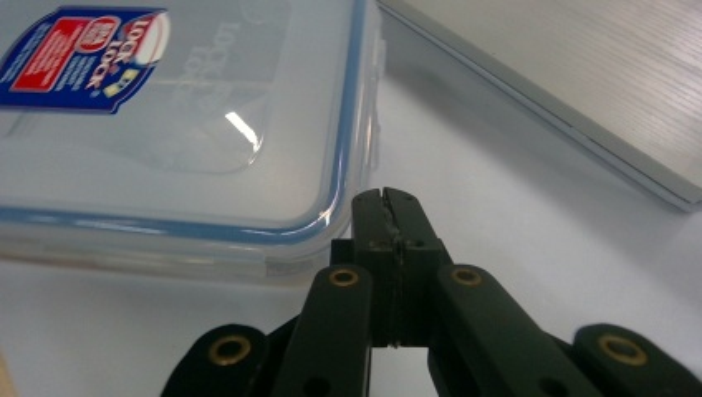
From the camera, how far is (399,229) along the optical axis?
0.09m

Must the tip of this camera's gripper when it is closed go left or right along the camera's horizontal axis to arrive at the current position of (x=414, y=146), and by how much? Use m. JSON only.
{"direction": "right", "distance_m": 0.024}

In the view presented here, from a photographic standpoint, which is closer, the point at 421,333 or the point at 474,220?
the point at 421,333

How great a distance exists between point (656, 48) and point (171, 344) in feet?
0.93

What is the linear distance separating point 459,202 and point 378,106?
0.228 ft

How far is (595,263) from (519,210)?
0.124ft

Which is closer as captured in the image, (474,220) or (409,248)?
(409,248)

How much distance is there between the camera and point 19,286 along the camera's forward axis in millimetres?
158

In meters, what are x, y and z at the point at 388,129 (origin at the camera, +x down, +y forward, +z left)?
(-0.036, 0.191, -0.020)

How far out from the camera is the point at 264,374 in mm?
53

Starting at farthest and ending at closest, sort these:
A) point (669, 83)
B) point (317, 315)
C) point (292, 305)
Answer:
point (669, 83) > point (292, 305) > point (317, 315)

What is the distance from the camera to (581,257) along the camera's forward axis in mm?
157

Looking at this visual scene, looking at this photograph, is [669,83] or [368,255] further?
[669,83]

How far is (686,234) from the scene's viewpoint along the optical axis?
0.526 feet

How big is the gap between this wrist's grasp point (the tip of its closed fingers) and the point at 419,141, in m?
0.09

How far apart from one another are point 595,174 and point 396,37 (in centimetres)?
13.6

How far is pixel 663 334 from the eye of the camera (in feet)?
0.46

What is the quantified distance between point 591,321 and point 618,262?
3.1 centimetres

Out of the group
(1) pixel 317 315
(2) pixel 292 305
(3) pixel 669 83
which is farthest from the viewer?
(3) pixel 669 83

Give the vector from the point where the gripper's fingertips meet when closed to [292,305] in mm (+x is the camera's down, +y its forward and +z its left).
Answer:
(37, 33, 32)

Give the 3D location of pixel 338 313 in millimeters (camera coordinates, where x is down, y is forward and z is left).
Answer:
(20, 61, 2)

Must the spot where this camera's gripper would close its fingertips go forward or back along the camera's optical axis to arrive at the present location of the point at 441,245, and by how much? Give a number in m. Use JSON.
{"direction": "back", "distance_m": 0.030}

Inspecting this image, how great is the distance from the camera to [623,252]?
0.516ft

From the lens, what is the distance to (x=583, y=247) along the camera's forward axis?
159mm

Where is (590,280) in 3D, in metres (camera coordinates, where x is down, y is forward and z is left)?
(0.035, 0.152, -0.102)

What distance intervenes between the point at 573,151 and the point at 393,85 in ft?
0.33

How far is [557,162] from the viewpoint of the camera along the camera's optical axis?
17.9cm
